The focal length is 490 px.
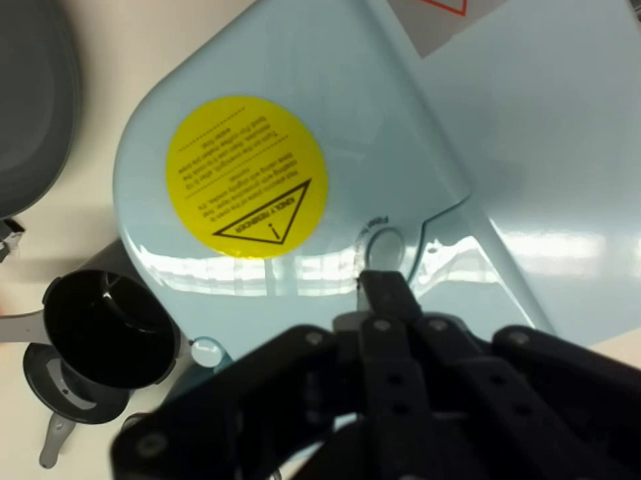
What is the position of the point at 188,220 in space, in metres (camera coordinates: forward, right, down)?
(0.195, -0.053, -0.008)

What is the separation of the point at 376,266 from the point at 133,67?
293 millimetres

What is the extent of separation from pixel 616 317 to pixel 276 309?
133 mm

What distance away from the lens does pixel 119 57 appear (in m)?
0.38

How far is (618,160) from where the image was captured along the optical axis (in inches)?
6.87

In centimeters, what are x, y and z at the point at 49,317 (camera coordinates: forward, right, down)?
(38.7, -22.1, 6.3)

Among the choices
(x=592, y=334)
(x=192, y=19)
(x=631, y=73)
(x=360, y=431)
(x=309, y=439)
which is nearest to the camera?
(x=360, y=431)

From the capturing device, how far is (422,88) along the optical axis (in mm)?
172

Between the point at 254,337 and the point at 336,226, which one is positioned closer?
the point at 336,226

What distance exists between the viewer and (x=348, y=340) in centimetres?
13.1

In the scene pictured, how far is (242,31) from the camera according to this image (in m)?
0.17

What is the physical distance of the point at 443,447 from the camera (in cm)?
8.1

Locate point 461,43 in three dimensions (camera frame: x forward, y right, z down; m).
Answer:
(0.165, 0.046, -0.065)

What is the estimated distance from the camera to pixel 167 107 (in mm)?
180

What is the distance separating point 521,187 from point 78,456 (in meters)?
0.58

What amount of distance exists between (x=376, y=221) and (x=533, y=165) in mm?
58

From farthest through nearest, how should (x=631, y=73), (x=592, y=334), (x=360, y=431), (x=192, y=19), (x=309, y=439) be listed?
(x=192, y=19)
(x=592, y=334)
(x=631, y=73)
(x=309, y=439)
(x=360, y=431)

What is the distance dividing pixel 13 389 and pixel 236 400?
1.834 ft

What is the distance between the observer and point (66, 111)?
1.256 feet

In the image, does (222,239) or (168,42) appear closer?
(222,239)

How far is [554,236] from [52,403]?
499 millimetres

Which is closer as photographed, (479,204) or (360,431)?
(360,431)

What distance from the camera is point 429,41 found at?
0.545 ft
